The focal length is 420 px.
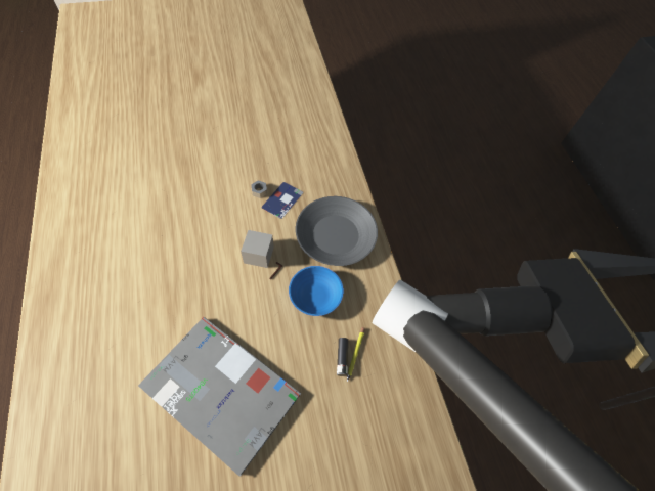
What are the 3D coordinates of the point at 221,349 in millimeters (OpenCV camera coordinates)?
(-185, 181, 740)

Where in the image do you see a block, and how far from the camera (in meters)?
[257, 249], 0.805 meters

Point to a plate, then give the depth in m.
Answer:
[336,230], 0.889 m

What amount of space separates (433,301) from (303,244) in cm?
45.8

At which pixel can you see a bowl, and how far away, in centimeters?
[315, 291], 81.7 centimeters

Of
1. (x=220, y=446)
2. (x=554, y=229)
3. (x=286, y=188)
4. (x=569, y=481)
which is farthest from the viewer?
(x=554, y=229)

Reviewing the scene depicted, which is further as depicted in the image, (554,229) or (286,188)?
(554,229)

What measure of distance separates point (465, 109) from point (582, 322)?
82.82 inches

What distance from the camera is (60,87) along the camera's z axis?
1.06m

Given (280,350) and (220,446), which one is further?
(280,350)

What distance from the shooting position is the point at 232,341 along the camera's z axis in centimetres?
74.8

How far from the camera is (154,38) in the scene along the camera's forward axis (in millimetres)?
1178

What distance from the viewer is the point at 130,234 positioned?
2.822 ft

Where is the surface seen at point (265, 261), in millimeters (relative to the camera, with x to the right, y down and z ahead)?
(-119, 31, 816)

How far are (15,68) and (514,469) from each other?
2.94m

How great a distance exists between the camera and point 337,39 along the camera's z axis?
2526mm

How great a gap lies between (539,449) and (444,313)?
0.483ft

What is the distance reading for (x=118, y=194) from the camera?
0.91 m

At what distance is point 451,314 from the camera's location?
0.41m

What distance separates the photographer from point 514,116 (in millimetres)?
2279

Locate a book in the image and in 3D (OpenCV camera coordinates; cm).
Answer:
[220, 394], at (-17.7, 24.7, 70.2)
